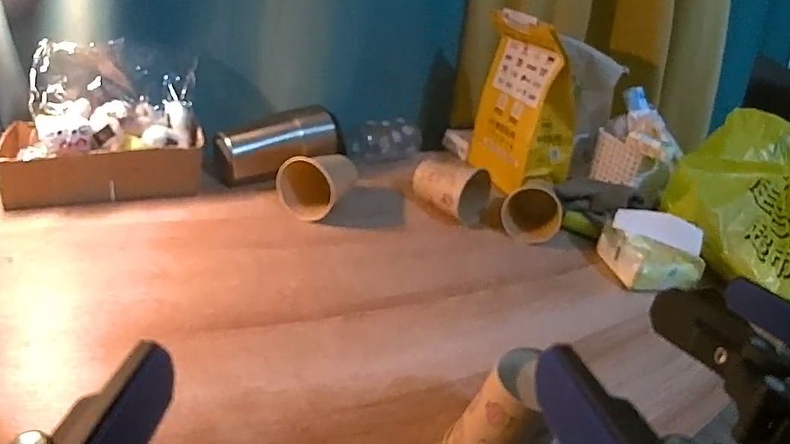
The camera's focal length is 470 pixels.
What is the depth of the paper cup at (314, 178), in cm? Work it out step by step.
True span: about 8.5 cm
Edges: (287, 208), (336, 155)
Span in the image = sqrt((336 - 287)^2 + (208 - 155)^2) = 72 px
Distance = focal length * true span / span in the image = 470 * 8.5 / 72 = 55.5 cm
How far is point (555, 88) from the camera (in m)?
0.570
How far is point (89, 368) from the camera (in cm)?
29.4
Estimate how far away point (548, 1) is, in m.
0.685
